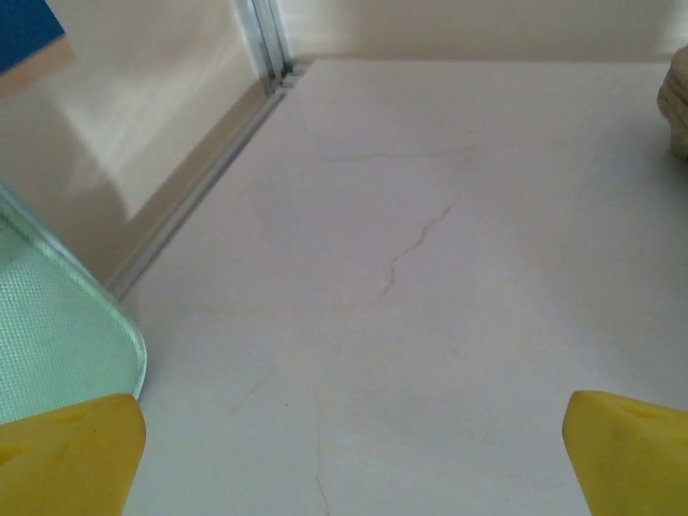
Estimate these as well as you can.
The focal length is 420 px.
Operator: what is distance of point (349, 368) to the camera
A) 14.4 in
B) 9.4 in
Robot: B)
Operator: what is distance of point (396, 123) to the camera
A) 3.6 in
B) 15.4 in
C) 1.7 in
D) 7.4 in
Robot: B)
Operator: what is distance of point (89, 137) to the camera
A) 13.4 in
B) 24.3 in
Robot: A)
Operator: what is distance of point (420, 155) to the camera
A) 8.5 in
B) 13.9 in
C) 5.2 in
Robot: B)
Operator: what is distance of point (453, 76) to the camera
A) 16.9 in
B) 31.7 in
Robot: A)
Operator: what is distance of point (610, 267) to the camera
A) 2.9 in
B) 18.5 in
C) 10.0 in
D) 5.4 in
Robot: C)
